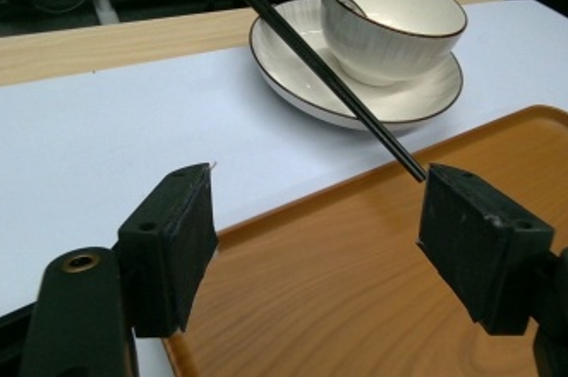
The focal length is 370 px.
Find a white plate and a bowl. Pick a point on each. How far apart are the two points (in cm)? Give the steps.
White plate: at (405, 101), depth ≈ 31.7 cm
Bowl: at (390, 41), depth ≈ 25.9 cm
Difference across the image ≈ 4.0 cm
Depth difference = 31.7 - 25.9 = 5.8 cm
Distance = sqrt(difference across the image^2 + depth difference^2) = sqrt(4.0^2 + 5.8^2) = 7.0 cm
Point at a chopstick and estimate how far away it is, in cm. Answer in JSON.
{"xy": [369, 120], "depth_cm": 25.2}
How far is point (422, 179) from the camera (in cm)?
23.7
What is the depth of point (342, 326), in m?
0.192
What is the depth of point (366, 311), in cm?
19.9
